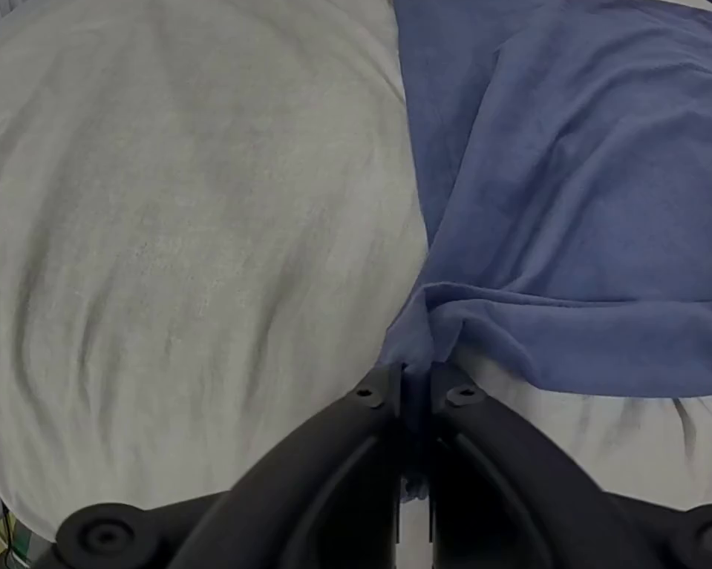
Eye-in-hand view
[request] which is nearer, point x=353, y=87 or point x=670, y=343
[reply] Point x=670, y=343
[request] Point x=627, y=266 and point x=642, y=349: distance?
[reply] 1.7 inches
[request] camera to point x=527, y=239 distance pls
[reply] 7.3 inches
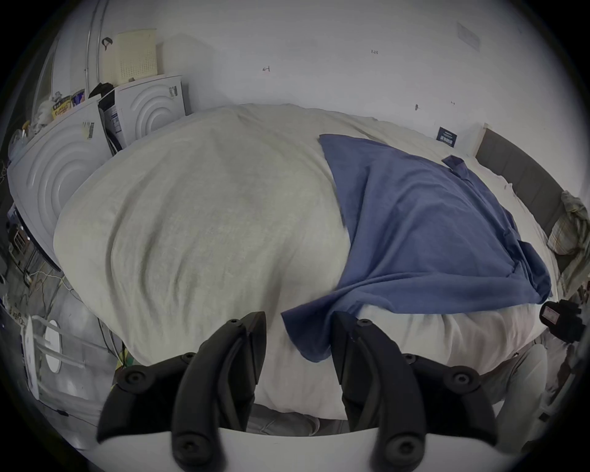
[request] which is nearer, point x=165, y=318 or point x=168, y=141
[reply] Point x=165, y=318
[request] Point x=182, y=276 and point x=165, y=318: distance?
[reply] 1.8 inches
[request] camera to point x=304, y=365 distance pls
[reply] 4.6 inches
